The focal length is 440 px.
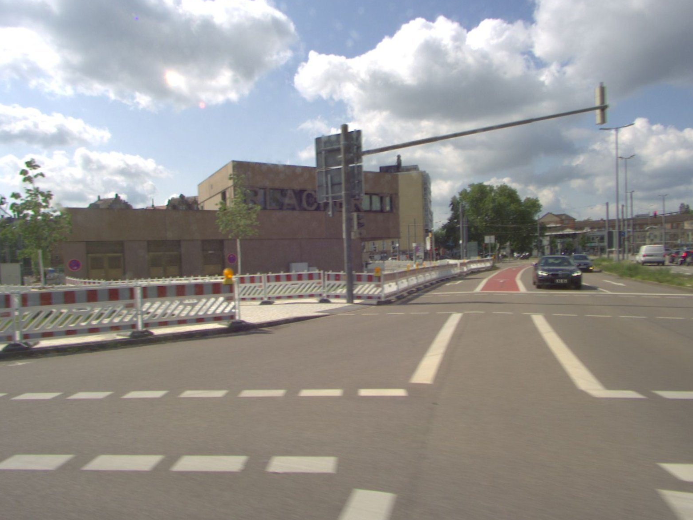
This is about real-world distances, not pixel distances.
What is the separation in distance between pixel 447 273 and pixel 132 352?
87.7ft

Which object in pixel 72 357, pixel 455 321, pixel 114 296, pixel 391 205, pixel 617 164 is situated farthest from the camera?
pixel 617 164

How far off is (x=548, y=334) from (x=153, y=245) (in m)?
22.0

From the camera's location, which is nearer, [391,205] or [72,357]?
[72,357]

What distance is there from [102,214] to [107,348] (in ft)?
56.0

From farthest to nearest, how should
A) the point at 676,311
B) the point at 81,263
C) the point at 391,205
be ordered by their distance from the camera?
the point at 391,205 > the point at 81,263 > the point at 676,311

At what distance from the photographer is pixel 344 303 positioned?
51.1 ft

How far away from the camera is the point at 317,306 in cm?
1438

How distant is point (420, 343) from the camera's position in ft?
24.5

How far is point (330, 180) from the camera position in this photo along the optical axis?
16489 millimetres

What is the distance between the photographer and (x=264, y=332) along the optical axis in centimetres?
947

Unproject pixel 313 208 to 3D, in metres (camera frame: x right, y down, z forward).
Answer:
(-2.25, -3.38, 29.63)

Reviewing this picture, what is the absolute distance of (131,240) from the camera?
23.6m

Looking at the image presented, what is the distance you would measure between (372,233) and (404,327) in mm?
23031

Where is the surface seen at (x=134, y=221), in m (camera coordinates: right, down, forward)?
(-11.71, -2.07, 23.67)

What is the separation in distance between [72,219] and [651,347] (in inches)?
743

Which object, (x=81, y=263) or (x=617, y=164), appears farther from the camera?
(x=617, y=164)

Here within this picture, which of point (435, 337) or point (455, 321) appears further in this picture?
point (455, 321)

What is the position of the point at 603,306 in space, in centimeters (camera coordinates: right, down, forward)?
(721, 127, 1260)

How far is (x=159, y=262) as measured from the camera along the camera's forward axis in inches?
971

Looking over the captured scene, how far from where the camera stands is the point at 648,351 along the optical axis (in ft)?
22.2

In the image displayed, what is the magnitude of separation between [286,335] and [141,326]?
4375 mm

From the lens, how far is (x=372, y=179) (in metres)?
32.2
